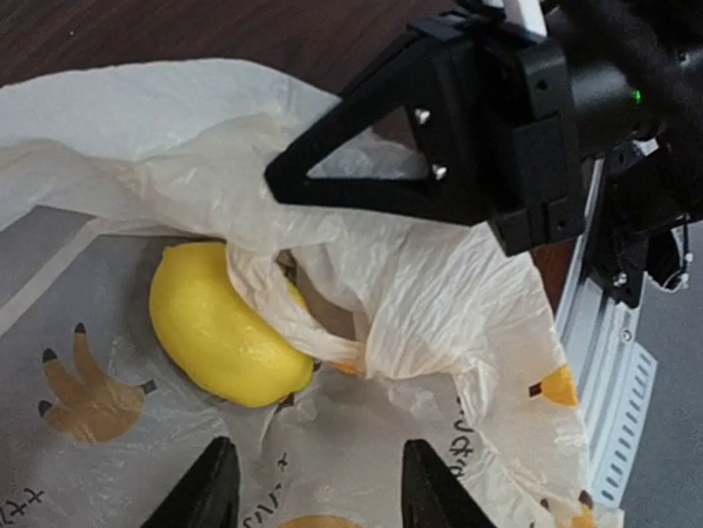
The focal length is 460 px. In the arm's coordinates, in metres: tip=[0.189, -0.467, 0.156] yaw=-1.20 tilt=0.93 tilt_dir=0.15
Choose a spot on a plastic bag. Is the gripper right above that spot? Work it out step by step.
Plastic bag: pixel (6, 307)
Going straight down, the gripper lands at: (243, 447)
Gap right in the picture ≈ -0.131 m
Gap up in the picture ≈ 0.056 m
Picture right, in the arm's axes = (cos(yaw), sin(yaw)) = (cos(-1.20), sin(-1.20)) = (0.362, -0.932)
Picture up, in the arm's axes = (-sin(yaw), cos(yaw)) = (0.932, 0.362)
Move = gap right × picture right + gap up × picture up = -0.131 × (0.362, -0.932) + 0.056 × (0.932, 0.362) = (0.005, 0.142) m
Target = tip + move = (0.189, -0.467) + (0.005, 0.142) = (0.194, -0.325) m
Length of the move = √(0.005² + 0.142²) = 0.142 m
Lined up (within 0.02 m)? 0.142 ≥ 0.02, so no
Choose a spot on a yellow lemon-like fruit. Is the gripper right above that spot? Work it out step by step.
Yellow lemon-like fruit: pixel (219, 341)
Going straight down, the gripper lands at: (243, 447)
Gap right in the picture ≈ -0.018 m
Gap up in the picture ≈ 0.046 m
Picture right, in the arm's axes = (cos(yaw), sin(yaw)) = (cos(-1.20), sin(-1.20)) = (0.362, -0.932)
Picture up, in the arm's axes = (-sin(yaw), cos(yaw)) = (0.932, 0.362)
Move = gap right × picture right + gap up × picture up = -0.018 × (0.362, -0.932) + 0.046 × (0.932, 0.362) = (0.036, 0.033) m
Target = tip + move = (0.189, -0.467) + (0.036, 0.033) = (0.225, -0.434) m
Length of the move = √(0.036² + 0.033²) = 0.049 m
Lined up (within 0.02 m)? 0.049 ≥ 0.02, so no
